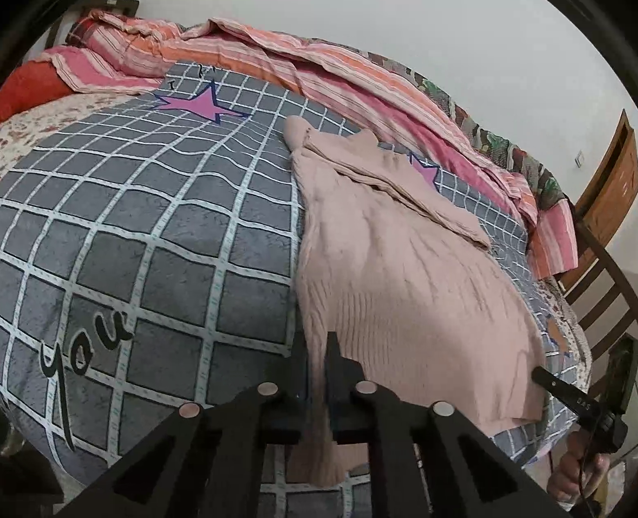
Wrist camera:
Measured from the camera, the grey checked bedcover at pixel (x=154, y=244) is 12 cm away.
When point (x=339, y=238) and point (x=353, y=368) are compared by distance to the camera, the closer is point (x=353, y=368).
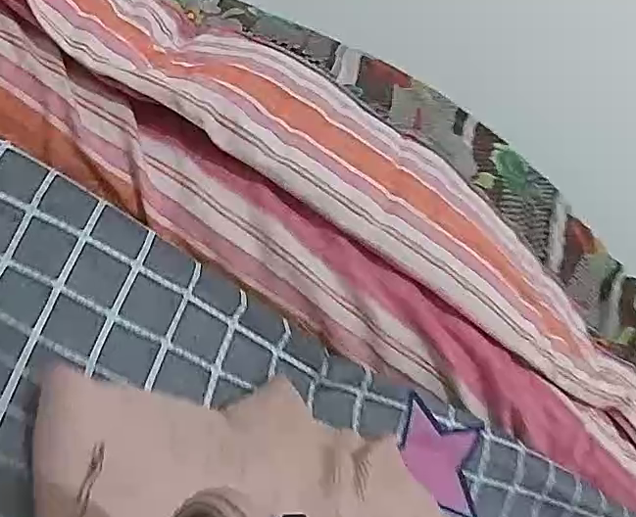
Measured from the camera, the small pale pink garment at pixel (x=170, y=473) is 29 cm away.
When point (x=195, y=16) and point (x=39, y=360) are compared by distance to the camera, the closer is point (x=39, y=360).
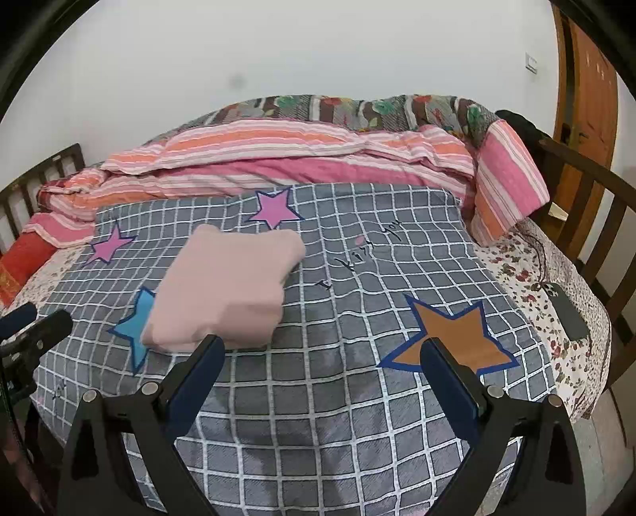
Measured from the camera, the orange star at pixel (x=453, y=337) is 27 cm away.
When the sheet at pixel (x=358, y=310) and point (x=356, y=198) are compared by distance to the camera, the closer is the sheet at pixel (x=358, y=310).
